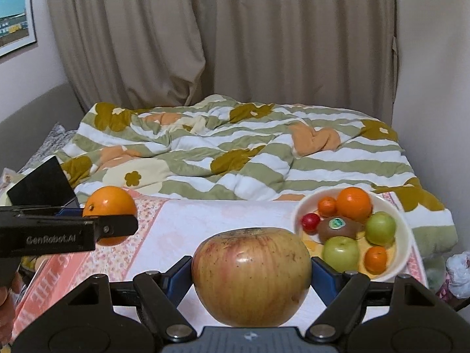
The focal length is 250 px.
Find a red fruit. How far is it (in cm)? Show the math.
Location: (311, 221)
Opposite edges: (304, 230), (314, 213)
Apparent size = √((314 − 304)² + (230 − 213)²) = 20 px
Actual size ≈ 3.2 cm
Distance = focal length × actual size ÷ apparent size = 250 × 3.2 ÷ 20 = 40.0 cm
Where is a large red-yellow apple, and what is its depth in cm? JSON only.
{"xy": [250, 276], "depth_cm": 10.9}
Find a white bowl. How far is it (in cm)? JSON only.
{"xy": [307, 205], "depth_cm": 41.0}
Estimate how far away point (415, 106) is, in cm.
92.1
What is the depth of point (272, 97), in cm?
142.1
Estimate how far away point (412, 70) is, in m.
0.877
